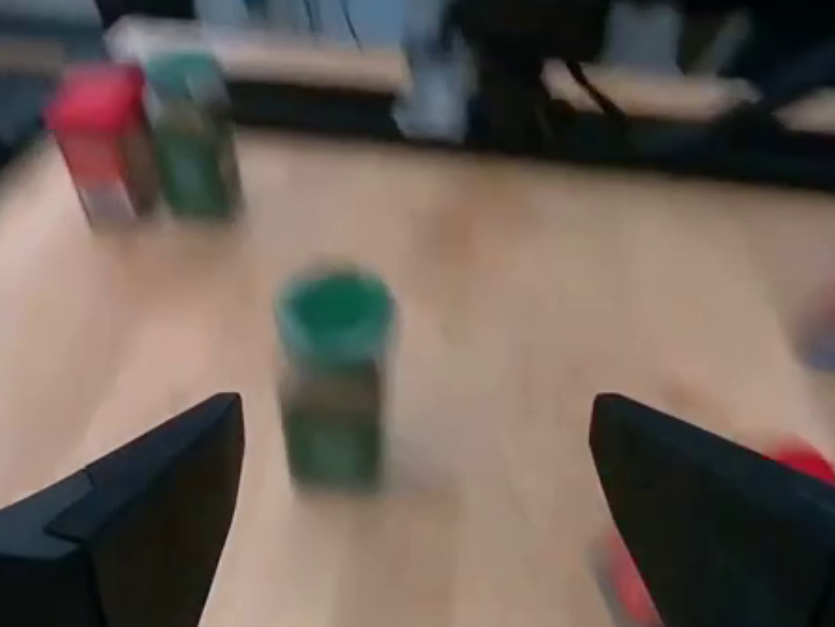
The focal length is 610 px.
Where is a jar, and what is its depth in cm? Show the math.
Pixel: (333, 370)
Endpoints: (285, 374), (383, 381)
Apparent span = √((383 − 285)² + (381 − 374)²) = 98 px
Real span ≈ 3.6 cm
Depth = focal length × real span ÷ apparent span = 610 × 3.6 ÷ 98 = 22.4 cm
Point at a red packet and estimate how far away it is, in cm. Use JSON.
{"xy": [106, 145], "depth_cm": 36.7}
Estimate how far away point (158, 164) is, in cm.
38.6
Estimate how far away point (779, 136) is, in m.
0.489
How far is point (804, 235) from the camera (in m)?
0.424
